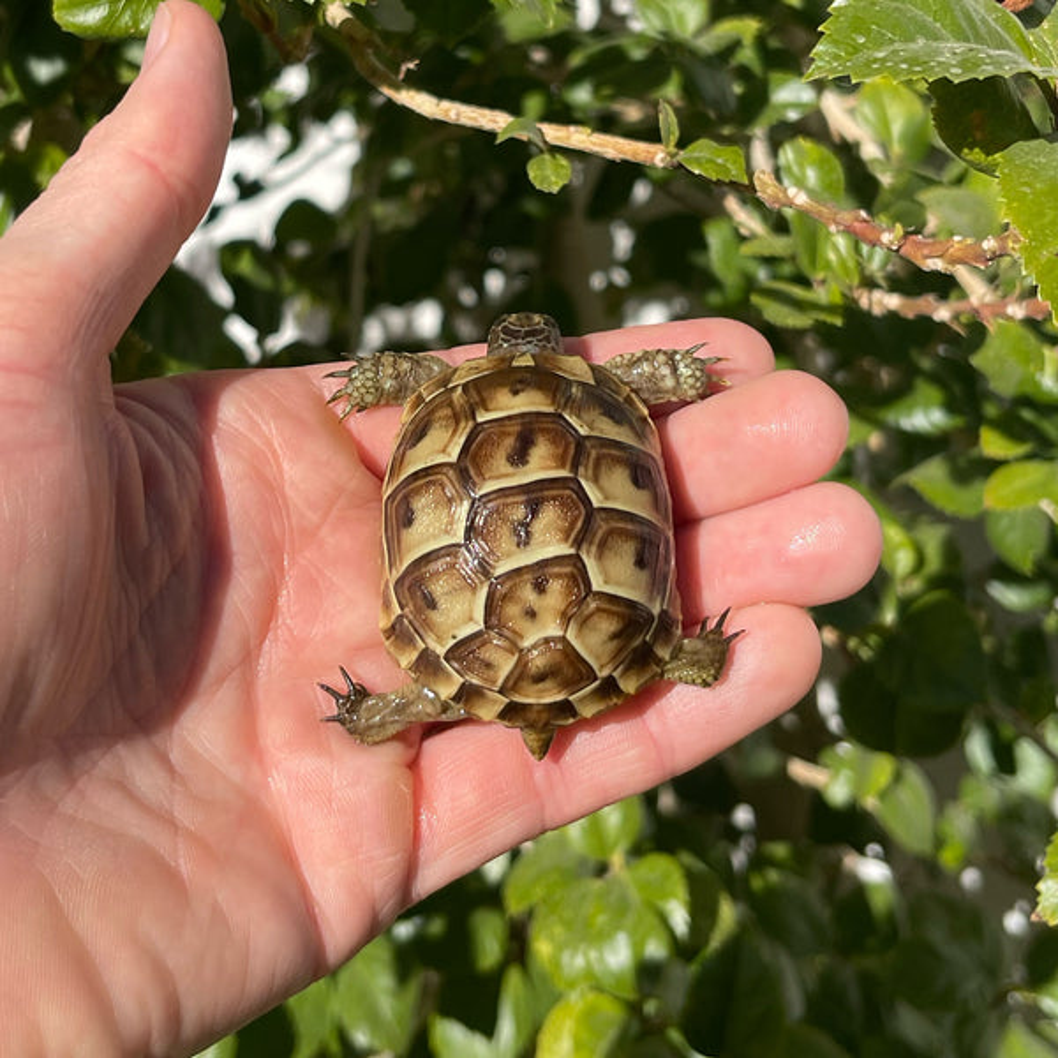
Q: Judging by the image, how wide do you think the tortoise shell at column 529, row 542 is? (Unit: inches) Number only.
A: 2.2
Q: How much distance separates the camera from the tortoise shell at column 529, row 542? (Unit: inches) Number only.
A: 12.8
